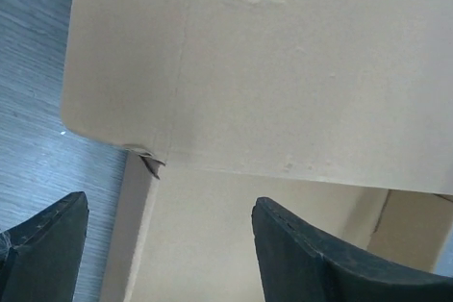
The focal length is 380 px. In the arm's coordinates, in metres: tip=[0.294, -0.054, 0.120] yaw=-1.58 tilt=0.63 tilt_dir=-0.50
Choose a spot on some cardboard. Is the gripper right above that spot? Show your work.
Cardboard: at (304, 51)
Spot straight below the gripper: (134, 154)
Error right in the image: about 0.108 m
Error up in the image: about 0.050 m
Image right, in the arm's axes = (cos(yaw), sin(yaw)) = (cos(-1.58), sin(-1.58)) = (-0.009, -1.000)
Image up, in the arm's axes = (-sin(yaw), cos(yaw)) = (1.000, -0.009)
Move = error right * image right + error up * image up = 0.108 * (-0.009, -1.000) + 0.050 * (1.000, -0.009) = (0.049, -0.108) m
New position = tip + move = (0.294, -0.054) + (0.049, -0.108) = (0.343, -0.162) m
Distance to move = sqrt(0.049^2 + (-0.108)^2) = 0.119 m
Lined up (within 0.02 m)? 0.119 >= 0.02, so no
